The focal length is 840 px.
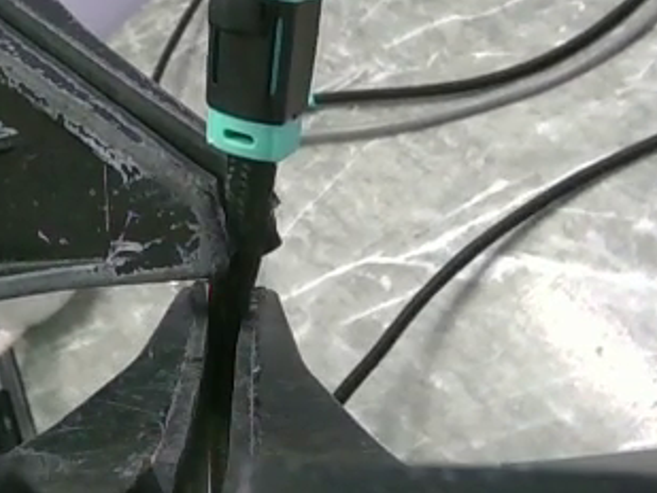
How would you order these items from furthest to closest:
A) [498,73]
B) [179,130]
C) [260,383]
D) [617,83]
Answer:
[498,73] → [617,83] → [179,130] → [260,383]

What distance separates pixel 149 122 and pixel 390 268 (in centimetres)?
31.4

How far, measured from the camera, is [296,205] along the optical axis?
477 millimetres

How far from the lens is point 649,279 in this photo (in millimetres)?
366

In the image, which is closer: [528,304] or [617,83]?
[528,304]

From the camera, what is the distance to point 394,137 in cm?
46.8

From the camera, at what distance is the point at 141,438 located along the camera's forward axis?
0.08 metres

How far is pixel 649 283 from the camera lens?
365 millimetres

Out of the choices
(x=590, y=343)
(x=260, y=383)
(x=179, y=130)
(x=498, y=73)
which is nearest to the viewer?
(x=260, y=383)

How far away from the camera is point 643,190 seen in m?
0.39

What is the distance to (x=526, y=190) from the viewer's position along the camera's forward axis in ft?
1.36

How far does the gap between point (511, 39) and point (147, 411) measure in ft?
1.36

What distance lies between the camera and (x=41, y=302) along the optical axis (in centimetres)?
50.0

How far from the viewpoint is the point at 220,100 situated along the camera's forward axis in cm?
10.5

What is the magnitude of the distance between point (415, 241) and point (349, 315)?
5.0 cm

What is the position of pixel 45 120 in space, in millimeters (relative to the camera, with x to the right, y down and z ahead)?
(-41, -18, 117)

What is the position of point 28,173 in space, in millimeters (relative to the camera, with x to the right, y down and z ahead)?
(-45, -11, 122)

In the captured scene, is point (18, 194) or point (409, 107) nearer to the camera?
point (18, 194)

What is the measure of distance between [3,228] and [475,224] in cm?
31.4

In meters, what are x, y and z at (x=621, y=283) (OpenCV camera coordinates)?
(0.125, 0.016, 0.371)

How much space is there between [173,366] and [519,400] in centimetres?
28.6

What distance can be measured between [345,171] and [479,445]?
0.17 meters

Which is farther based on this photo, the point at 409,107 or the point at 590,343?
the point at 409,107
